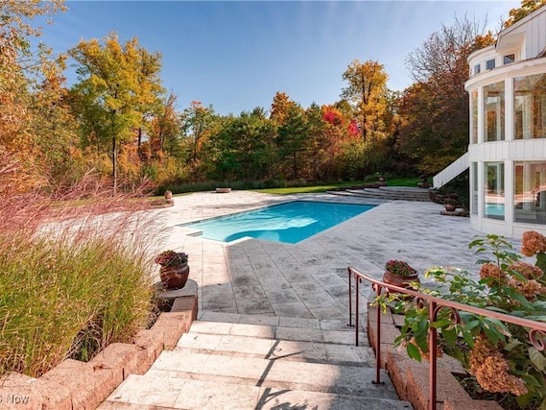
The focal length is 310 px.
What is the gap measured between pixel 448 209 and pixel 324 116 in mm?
21537

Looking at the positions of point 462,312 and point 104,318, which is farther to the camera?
point 104,318

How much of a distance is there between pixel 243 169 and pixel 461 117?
1660 cm

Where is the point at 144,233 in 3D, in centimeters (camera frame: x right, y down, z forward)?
(-137, 31, 333)

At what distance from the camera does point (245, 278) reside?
5522 millimetres

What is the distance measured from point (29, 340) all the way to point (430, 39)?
66.6 feet

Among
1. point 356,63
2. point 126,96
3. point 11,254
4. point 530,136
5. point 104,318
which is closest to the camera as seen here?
point 11,254

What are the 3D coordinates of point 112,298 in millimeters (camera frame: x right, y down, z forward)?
(-1303, 758, 2553)

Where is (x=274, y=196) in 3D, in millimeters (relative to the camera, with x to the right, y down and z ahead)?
(137, -541, 19130)

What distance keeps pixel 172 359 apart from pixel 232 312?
1.56 meters

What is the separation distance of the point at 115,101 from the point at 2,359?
61.9 feet

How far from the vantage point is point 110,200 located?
295cm

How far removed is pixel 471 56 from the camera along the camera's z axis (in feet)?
34.2

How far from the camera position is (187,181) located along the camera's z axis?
24.3 meters

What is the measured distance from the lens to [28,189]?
2.80 m

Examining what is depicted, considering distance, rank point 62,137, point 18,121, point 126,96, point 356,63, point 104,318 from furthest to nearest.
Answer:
point 356,63 > point 126,96 > point 62,137 > point 18,121 > point 104,318

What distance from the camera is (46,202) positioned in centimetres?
255

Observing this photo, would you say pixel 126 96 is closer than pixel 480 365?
No

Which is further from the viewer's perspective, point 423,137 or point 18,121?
point 423,137

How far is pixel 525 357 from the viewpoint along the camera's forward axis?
1.41 m

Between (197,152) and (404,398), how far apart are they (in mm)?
26685

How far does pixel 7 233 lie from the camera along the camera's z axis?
7.15 feet

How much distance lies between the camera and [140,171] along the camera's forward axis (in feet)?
72.1
